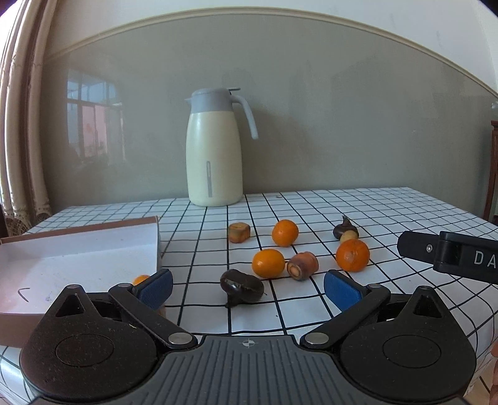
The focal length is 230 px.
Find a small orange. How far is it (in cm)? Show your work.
Position in the image: (284, 234)
Edge pixels: (275, 242), (294, 223)
Size in the image = sqrt((294 - 275)**2 + (242 - 223)**2) = 27 px
True size ~ 3.8 cm
Distance = focal length * true size / size in the image = 230 * 3.8 / 27 = 32.4 cm
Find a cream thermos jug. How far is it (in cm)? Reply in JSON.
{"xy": [213, 152], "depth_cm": 47.4}
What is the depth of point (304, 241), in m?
0.34
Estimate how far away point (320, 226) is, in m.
0.39
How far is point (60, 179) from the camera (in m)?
0.56
